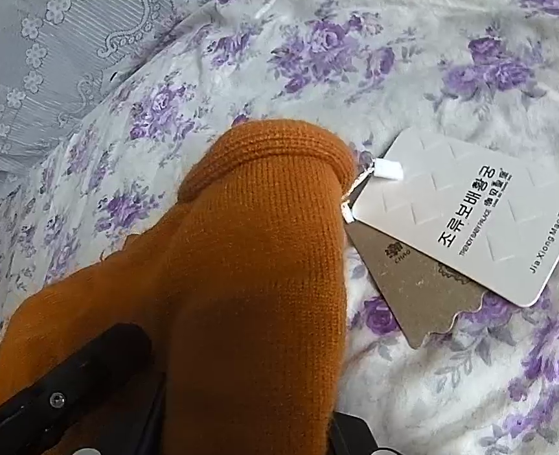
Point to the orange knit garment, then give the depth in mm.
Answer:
(254, 361), 87 mm
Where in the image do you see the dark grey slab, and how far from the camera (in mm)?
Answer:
no dark grey slab in view
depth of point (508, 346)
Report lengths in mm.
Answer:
~94 mm
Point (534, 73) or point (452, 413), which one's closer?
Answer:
point (452, 413)
